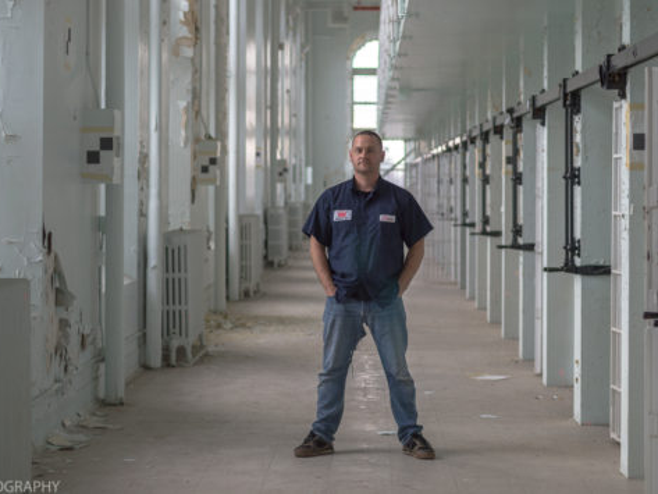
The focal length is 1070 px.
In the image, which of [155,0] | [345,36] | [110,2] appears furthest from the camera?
[345,36]

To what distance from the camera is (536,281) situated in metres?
9.55

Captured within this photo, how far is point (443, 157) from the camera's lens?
838 inches

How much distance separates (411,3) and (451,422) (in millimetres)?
3923

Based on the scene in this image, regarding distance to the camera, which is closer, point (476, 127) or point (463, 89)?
point (476, 127)

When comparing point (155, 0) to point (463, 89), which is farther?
point (463, 89)

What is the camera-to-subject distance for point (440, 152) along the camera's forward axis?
20813 millimetres

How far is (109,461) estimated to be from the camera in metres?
6.11

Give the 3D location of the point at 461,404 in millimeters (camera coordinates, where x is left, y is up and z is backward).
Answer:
(-974, -1158, -7866)

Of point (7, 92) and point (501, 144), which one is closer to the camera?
point (7, 92)

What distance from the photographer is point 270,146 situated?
940 inches

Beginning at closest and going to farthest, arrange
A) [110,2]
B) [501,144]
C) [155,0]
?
[110,2]
[155,0]
[501,144]

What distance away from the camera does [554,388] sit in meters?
8.49

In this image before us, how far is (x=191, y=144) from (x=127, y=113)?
2.33 m

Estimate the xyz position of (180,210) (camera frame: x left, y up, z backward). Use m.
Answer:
(1.57, 0.38, -11.37)

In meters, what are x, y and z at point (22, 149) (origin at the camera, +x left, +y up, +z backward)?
(1.77, 0.56, -6.27)

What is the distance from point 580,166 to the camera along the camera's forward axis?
713cm

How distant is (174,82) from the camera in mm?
10935

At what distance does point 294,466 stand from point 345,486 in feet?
1.64

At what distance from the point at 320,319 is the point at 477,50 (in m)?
3.89

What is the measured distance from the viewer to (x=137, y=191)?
910 centimetres

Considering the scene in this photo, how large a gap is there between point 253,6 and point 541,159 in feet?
39.3

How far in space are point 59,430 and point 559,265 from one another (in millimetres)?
3994
